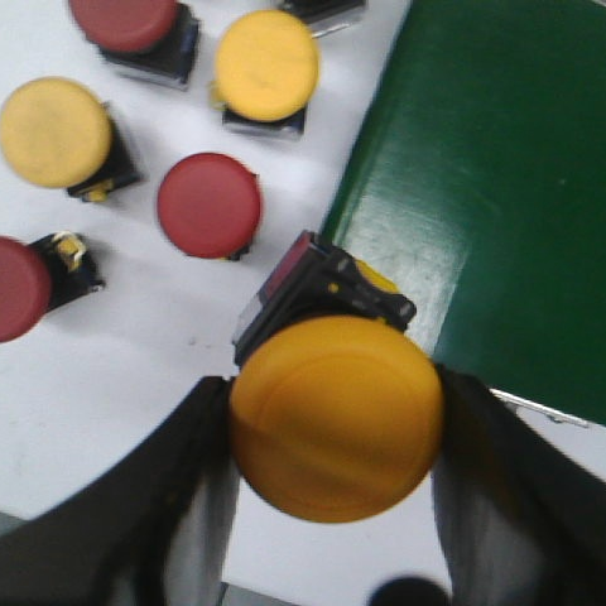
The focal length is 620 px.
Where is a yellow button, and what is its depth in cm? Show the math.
Position in the image: (52, 120)
Endpoints: (54, 77), (54, 187)
Span in the image = 187 - 77 = 110 px
True span: about 3.8 cm
Distance from the camera = focal length * true span / span in the image = 620 * 3.8 / 110 = 21.4 cm
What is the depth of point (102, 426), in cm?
30.4
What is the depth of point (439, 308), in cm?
24.2
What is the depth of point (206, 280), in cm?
30.4
